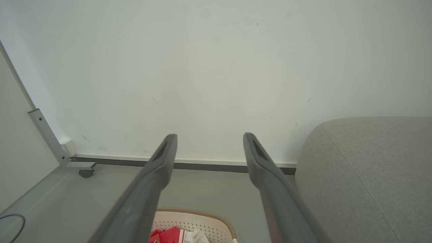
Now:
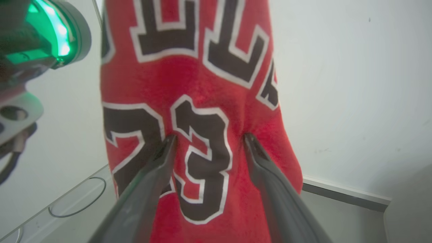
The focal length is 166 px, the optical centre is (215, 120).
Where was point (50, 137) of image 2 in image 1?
out of view
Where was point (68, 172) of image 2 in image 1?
out of view
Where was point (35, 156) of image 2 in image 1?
out of view
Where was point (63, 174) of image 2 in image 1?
out of view
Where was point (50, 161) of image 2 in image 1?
out of view
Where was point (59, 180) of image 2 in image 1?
out of view
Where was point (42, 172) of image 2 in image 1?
out of view
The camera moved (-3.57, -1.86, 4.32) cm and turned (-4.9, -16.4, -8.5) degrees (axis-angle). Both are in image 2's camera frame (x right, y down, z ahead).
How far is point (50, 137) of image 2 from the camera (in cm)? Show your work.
Match in image 1: out of view, so can't triangulate
Depth ≈ 48.6 cm
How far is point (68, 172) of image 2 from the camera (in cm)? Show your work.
Match in image 1: out of view, so can't triangulate
Depth ≈ 54.4 cm
